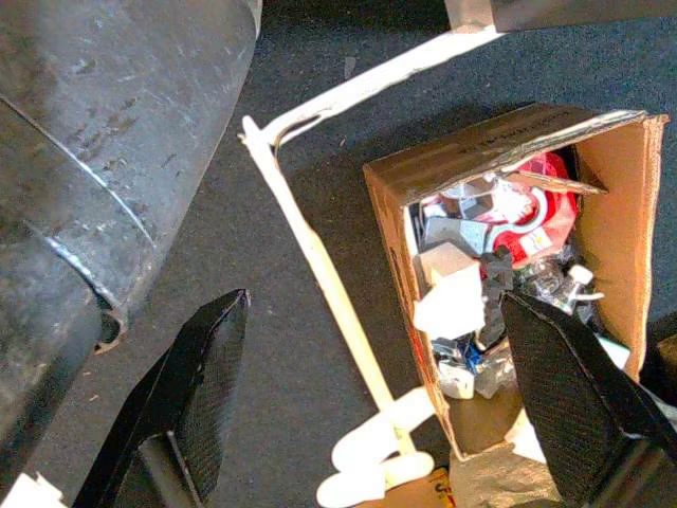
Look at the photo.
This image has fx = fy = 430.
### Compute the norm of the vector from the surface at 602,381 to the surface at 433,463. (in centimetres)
76.6 centimetres.

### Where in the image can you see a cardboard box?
497,266

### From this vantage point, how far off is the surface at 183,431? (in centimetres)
6.8 centimetres.

